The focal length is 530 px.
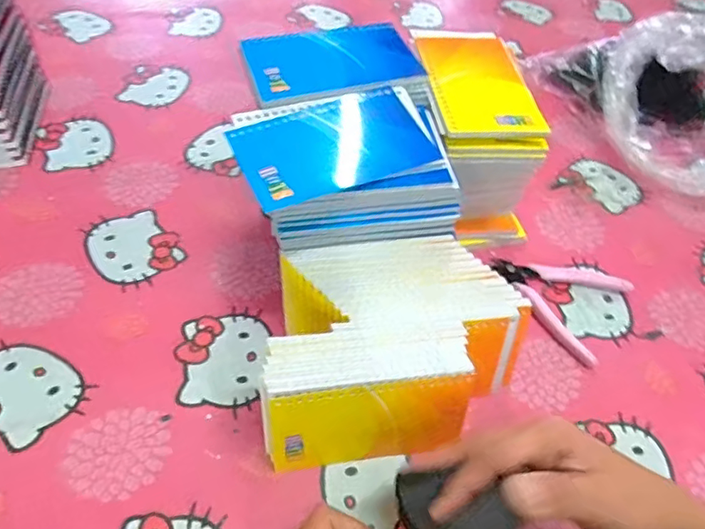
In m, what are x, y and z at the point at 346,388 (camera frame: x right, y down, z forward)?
(-0.004, 0.077, 0.328)

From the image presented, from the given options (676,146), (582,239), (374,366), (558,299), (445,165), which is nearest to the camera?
(374,366)

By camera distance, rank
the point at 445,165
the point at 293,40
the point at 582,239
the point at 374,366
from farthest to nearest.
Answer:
1. the point at 582,239
2. the point at 293,40
3. the point at 445,165
4. the point at 374,366

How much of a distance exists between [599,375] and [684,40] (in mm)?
385

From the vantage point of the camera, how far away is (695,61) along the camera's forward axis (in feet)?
1.915

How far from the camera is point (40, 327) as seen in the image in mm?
418

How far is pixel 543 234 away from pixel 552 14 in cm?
48.3

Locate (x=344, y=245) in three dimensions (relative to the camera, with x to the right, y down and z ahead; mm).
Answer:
(-6, -14, 393)

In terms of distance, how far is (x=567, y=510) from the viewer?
0.237m

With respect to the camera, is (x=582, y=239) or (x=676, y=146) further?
(x=676, y=146)

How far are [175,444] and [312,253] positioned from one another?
165 mm

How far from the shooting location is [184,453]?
369 mm

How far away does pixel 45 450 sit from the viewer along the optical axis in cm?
36.1

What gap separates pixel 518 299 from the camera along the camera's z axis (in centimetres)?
38.1

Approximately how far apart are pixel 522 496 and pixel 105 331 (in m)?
0.331

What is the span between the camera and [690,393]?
0.431 metres

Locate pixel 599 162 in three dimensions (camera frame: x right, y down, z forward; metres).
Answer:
(0.279, -0.116, 0.604)

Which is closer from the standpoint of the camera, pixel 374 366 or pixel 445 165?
pixel 374 366

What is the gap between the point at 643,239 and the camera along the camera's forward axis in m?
0.535

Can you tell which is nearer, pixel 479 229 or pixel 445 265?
pixel 445 265

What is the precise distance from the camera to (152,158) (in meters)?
0.545

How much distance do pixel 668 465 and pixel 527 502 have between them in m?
0.230

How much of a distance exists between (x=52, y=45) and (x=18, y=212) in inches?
11.25
